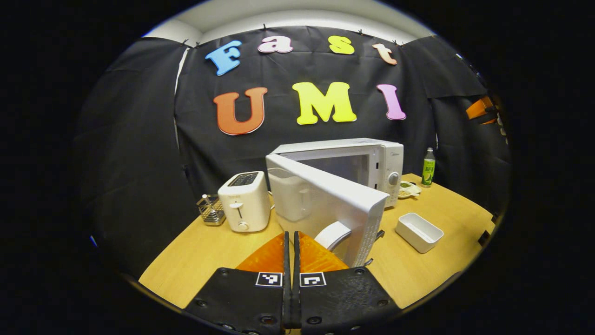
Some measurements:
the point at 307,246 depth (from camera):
4 inches
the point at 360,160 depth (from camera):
18 inches
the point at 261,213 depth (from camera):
16 inches
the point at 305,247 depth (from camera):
4 inches
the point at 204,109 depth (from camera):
25 inches
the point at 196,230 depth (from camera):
15 inches
